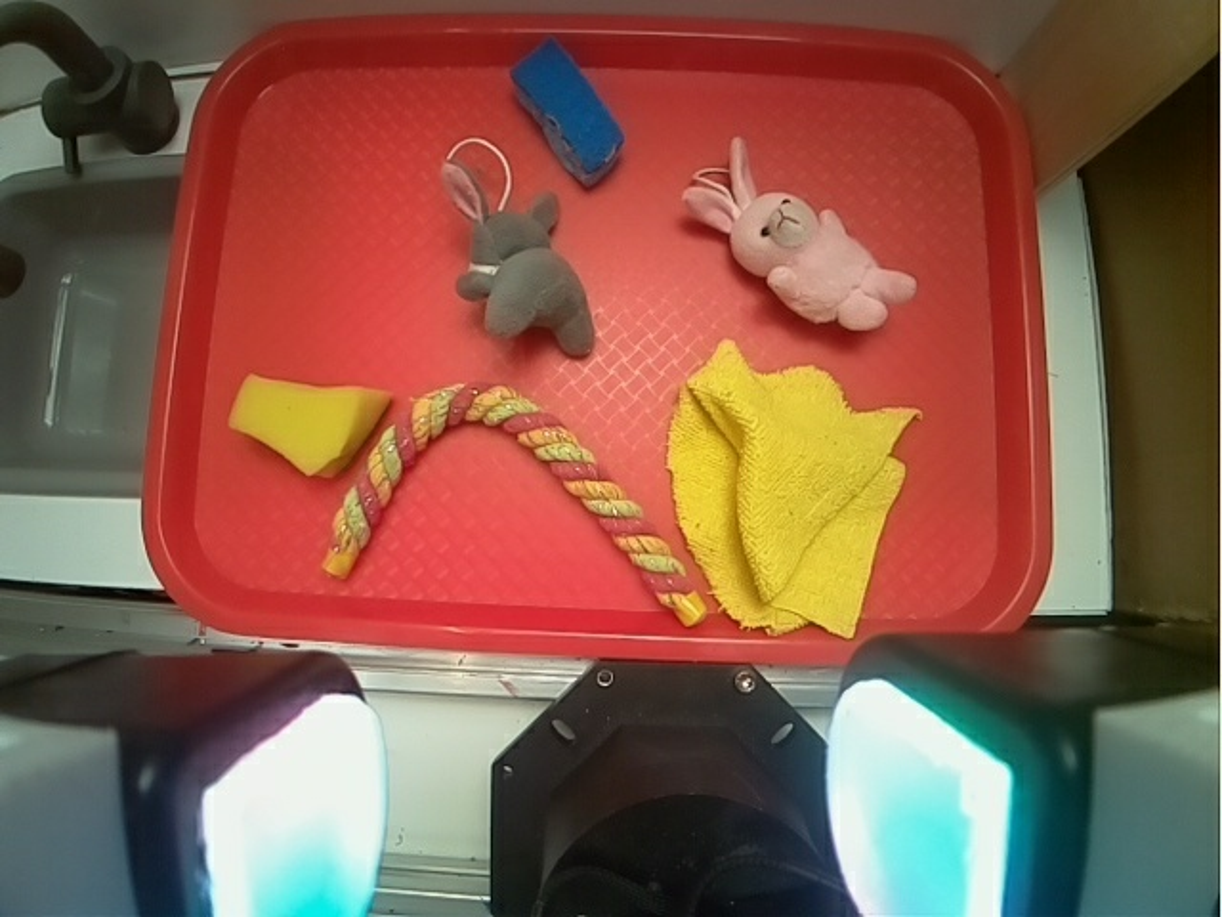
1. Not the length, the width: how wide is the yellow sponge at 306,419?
roughly 4 centimetres
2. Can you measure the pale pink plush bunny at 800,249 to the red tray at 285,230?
I'd say 24 centimetres.
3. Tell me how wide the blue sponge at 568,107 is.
My estimate is 3 centimetres.
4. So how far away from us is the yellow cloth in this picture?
About 26 centimetres from the camera.
